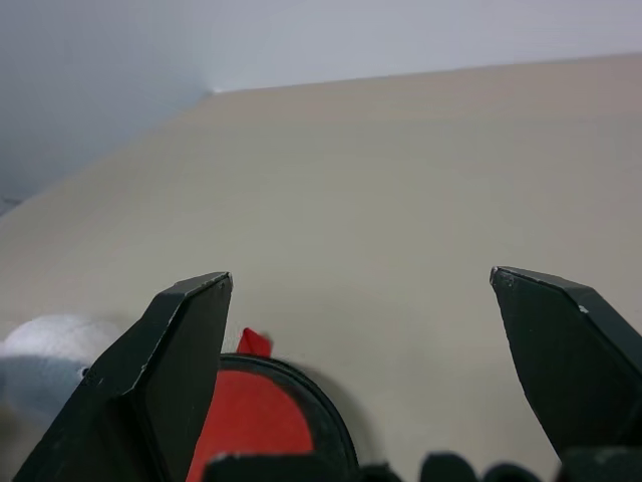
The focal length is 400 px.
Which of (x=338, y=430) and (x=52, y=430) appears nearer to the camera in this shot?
(x=52, y=430)

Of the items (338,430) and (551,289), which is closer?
(551,289)

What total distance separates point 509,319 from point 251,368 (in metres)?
0.160

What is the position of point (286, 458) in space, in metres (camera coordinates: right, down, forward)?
(-0.004, 0.027, 0.049)

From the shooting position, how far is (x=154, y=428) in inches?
2.41

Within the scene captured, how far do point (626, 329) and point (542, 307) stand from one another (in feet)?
0.054

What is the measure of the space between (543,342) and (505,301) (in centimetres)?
1.8

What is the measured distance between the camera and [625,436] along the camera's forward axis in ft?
0.199

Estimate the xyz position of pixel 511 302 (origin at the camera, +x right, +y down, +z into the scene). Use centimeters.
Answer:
(4.7, 1.5, 9.5)

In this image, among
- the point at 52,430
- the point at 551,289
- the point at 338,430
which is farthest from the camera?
the point at 338,430

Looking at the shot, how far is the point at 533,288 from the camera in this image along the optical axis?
3.36 inches

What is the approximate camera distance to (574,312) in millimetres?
72

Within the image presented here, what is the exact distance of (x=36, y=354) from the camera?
229mm

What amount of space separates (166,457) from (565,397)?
72mm

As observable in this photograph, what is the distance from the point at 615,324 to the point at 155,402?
78mm

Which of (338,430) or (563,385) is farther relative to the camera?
(338,430)

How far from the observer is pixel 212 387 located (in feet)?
0.288

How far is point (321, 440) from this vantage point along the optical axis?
17.5 centimetres

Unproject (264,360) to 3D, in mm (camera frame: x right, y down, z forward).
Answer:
(-29, 68, 225)

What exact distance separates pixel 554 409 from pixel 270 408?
0.498 ft

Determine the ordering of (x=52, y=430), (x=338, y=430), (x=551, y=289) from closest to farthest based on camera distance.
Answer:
1. (x=52, y=430)
2. (x=551, y=289)
3. (x=338, y=430)

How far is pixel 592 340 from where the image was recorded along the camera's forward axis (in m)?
0.067

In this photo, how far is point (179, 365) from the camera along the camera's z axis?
0.228 feet
